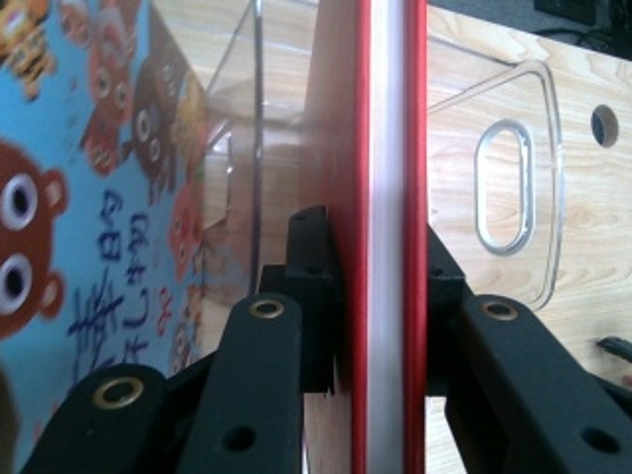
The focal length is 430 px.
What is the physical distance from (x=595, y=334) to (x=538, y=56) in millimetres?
305

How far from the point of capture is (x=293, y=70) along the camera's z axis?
33.1 cm

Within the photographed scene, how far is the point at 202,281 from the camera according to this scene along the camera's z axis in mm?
289

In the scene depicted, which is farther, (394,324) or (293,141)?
(293,141)

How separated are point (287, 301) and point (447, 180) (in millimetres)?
342

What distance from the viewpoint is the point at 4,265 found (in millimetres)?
92

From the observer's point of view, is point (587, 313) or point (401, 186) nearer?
point (401, 186)

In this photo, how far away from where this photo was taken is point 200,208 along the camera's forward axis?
11.19 inches

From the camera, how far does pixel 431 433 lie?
36.9cm

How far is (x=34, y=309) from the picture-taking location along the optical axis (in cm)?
10.3

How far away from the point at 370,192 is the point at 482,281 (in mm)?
363

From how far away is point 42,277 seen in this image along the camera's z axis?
0.349ft

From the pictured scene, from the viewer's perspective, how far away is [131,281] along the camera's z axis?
165mm

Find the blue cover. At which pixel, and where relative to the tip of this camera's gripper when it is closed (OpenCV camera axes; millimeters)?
(20, 198), offset (-77, -11, -14)

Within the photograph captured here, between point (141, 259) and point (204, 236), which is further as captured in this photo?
point (204, 236)

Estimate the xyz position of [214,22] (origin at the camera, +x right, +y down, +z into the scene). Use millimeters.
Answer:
(-74, -155, 308)

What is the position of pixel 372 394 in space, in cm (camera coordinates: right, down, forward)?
(0.9, 2.6, 7.2)

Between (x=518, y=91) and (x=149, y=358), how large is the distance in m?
0.251
